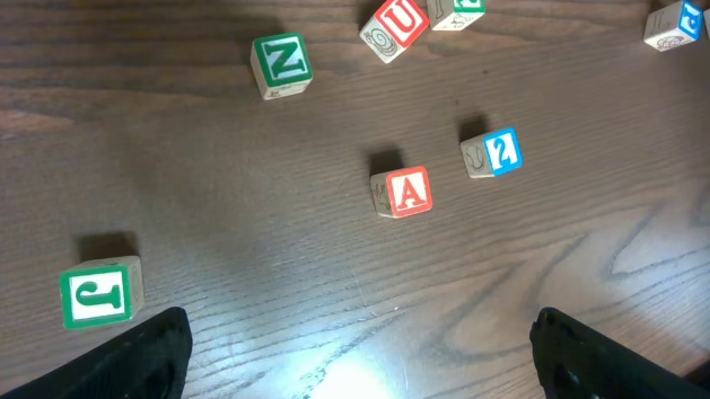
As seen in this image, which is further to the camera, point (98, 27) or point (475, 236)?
point (475, 236)

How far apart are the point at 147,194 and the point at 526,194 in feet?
0.944

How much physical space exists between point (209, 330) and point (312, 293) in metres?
0.069

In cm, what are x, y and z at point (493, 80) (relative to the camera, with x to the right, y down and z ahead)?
(11.4, -9.8, 30.0)

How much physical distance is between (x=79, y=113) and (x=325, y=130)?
0.145 meters

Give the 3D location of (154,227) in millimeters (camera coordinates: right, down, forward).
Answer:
(-121, 17, 222)

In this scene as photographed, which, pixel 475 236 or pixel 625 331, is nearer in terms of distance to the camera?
pixel 475 236

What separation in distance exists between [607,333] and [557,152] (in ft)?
0.605

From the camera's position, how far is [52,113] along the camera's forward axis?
20.5 centimetres

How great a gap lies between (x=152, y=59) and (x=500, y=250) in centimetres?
28.8

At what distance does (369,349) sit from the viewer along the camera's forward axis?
268 mm

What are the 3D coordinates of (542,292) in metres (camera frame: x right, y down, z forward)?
(0.166, 0.082, 0.321)

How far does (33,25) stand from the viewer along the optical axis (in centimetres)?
20.2

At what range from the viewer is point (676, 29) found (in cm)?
33.0

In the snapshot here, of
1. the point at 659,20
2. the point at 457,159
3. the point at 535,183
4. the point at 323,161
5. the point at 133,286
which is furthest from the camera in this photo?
the point at 659,20

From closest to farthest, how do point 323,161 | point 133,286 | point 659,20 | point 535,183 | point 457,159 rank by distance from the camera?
point 133,286, point 323,161, point 457,159, point 535,183, point 659,20

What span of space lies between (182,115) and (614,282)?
1.317 ft

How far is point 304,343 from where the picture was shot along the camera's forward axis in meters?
0.253

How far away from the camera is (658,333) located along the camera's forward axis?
1.216 ft

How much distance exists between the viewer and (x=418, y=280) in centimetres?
28.0

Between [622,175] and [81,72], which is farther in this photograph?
[622,175]

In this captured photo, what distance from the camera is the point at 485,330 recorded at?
301 millimetres

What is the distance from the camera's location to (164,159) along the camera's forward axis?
22.3 cm
